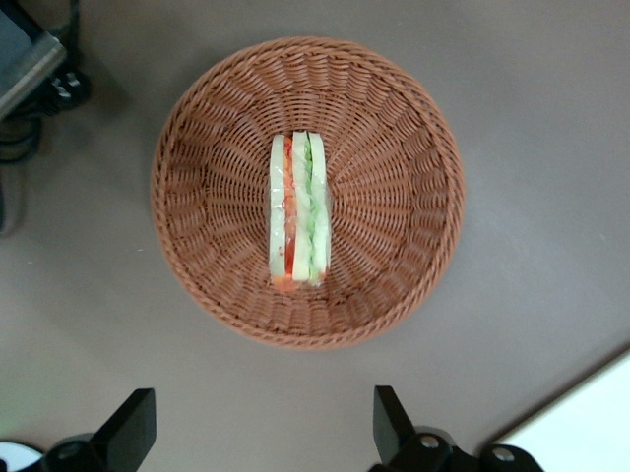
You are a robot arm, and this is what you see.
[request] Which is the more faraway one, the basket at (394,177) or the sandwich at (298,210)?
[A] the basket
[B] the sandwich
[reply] [A] the basket
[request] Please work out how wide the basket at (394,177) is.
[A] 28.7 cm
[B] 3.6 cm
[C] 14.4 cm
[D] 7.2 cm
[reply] [A] 28.7 cm
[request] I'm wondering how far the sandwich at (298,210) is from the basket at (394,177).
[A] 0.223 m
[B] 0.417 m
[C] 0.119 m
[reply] [C] 0.119 m
